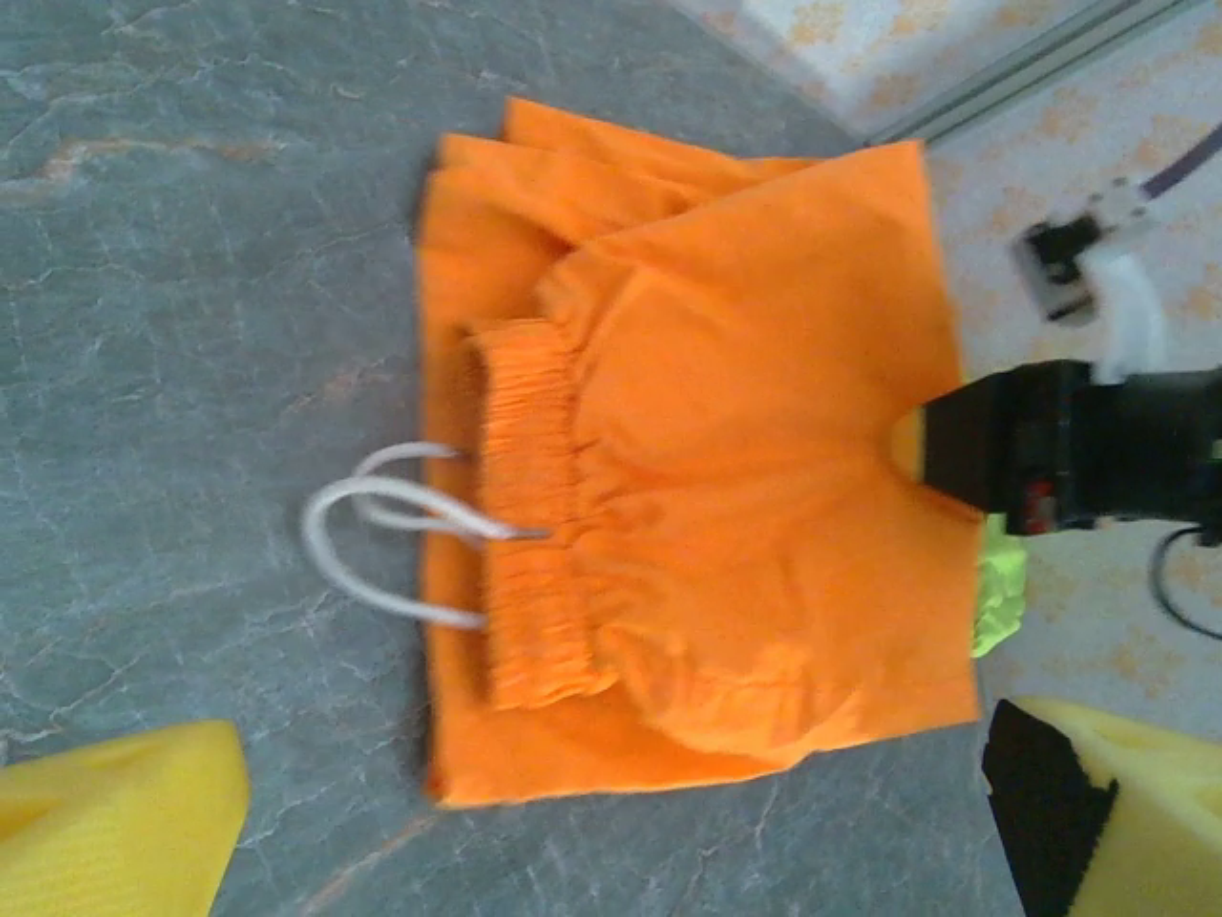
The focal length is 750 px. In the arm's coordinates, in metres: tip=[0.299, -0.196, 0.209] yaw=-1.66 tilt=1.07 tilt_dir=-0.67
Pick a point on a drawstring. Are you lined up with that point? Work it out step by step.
Drawstring: pixel (451, 516)
Spot straight below the gripper: (160, 746)
Offset right in the image ≈ 0.077 m
Offset up in the image ≈ 0.081 m
Image right, in the arm's axes = (cos(yaw), sin(yaw)) = (cos(-1.66), sin(-1.66)) = (-0.089, -0.996)
Image up, in the arm's axes = (-sin(yaw), cos(yaw)) = (0.996, -0.089)
Move = offset right · image right + offset up · image up = 0.077 · (-0.089, -0.996) + 0.081 · (0.996, -0.089) = (0.074, -0.084) m
Target = tip + move = (0.299, -0.196) + (0.074, -0.084) = (0.373, -0.280) m
Length of the move = √(0.074² + (-0.084)²) = 0.112 m
Lined up (within 0.02 m)? 0.112 ≥ 0.02, so no
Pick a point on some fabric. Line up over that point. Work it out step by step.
Fabric: pixel (684, 339)
Spot straight below the gripper: (160, 746)
Offset right in the image ≈ 0.157 m
Offset up in the image ≈ 0.168 m
Image right, in the arm's axes = (cos(yaw), sin(yaw)) = (cos(-1.66), sin(-1.66)) = (-0.089, -0.996)
Image up, in the arm's axes = (-sin(yaw), cos(yaw)) = (0.996, -0.089)
Move = offset right · image right + offset up · image up = 0.157 · (-0.089, -0.996) + 0.168 · (0.996, -0.089) = (0.153, -0.171) m
Target = tip + move = (0.299, -0.196) + (0.153, -0.171) = (0.452, -0.367) m
Length of the move = √(0.153² + (-0.171)²) = 0.229 m
Lined up before moving (within 0.02 m)? 0.229 ≥ 0.02, so no
